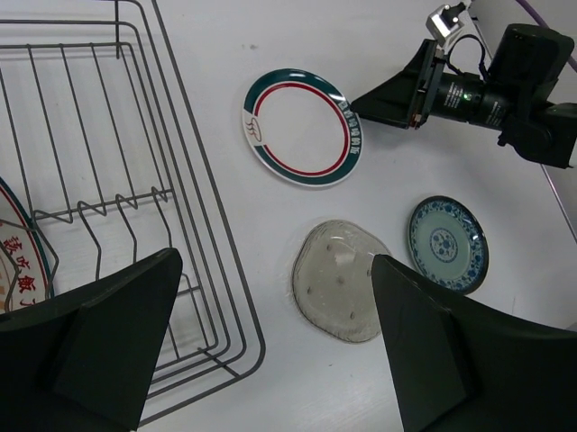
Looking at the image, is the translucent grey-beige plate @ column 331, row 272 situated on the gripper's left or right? right
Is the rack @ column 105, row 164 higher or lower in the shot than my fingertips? higher
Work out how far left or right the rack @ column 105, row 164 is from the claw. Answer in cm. left 19.7
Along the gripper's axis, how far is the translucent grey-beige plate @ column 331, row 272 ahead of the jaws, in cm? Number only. 15.3
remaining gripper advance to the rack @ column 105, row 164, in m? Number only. 0.208
